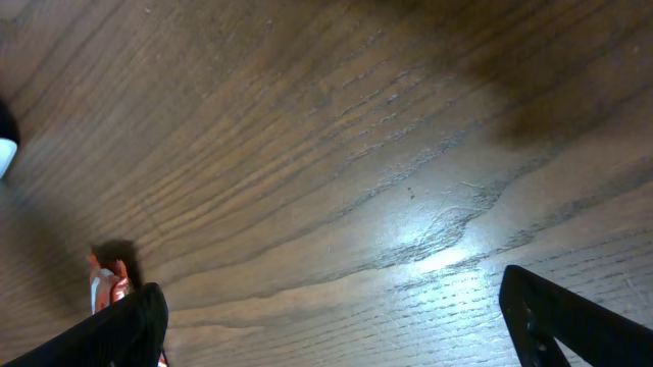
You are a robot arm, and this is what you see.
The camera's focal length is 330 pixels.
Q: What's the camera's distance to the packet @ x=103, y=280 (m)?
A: 0.238 metres
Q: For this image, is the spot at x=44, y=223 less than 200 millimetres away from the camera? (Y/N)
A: N
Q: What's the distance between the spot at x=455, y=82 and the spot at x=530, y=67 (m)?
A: 0.024 metres
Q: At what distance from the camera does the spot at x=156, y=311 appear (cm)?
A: 9.2 centimetres
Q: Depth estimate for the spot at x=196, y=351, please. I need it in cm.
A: 24.5 centimetres
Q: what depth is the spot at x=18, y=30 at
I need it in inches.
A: 7.6 inches
